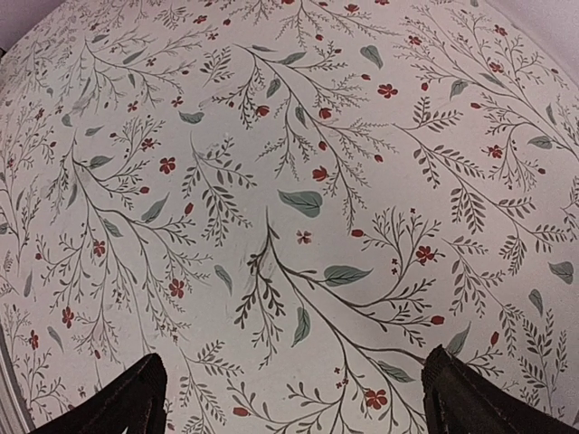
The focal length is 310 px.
How far back from the lens is pixel (320,12), in inches?
Looks like 11.2 inches.
Estimate the depth separation of pixel (434,128) relative to pixel (382,382). Give it in inches.
Roughly 1.9 inches farther from the camera.
Is pixel (383,158) less than 4 inches away from where the picture was taken? Reply YES or NO.
NO
Measure pixel (170,43) to pixel (382,382), straight line. Give it in inches.
roughly 15.2 inches
Give me the depth of pixel (170,43). Give it in inches.
11.7 inches or so.
Can you tell if pixel (386,104) is more than 5 inches away from the camera? Reply YES or NO.
YES
